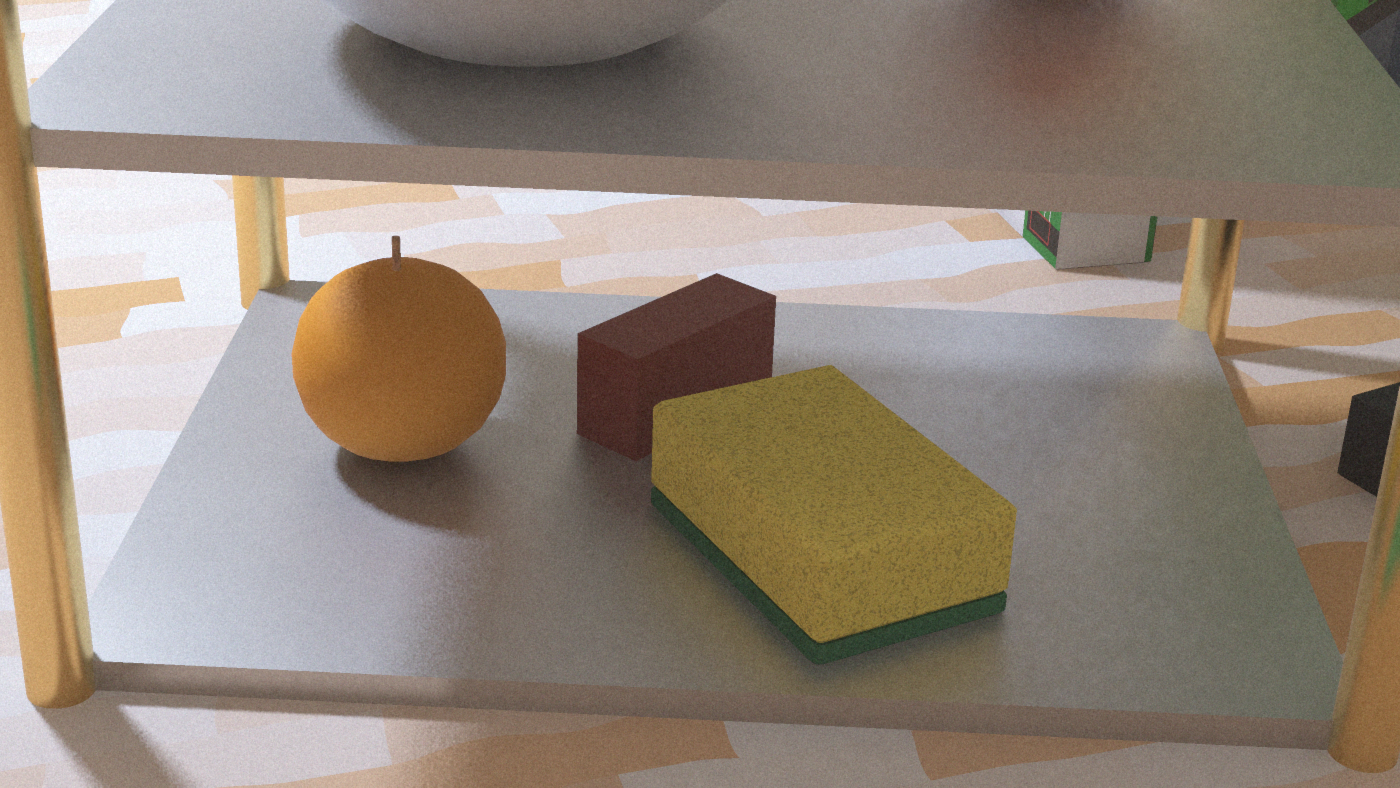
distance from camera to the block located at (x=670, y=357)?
The camera is 63.4 centimetres from the block located at (x=670, y=357).

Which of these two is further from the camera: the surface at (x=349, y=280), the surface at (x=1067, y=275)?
The surface at (x=1067, y=275) is farther.

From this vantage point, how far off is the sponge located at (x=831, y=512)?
About 54.8 centimetres.

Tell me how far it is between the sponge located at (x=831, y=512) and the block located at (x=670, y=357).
Roughly 10.5 centimetres in a straight line.

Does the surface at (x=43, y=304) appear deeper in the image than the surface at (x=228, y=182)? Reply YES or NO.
NO

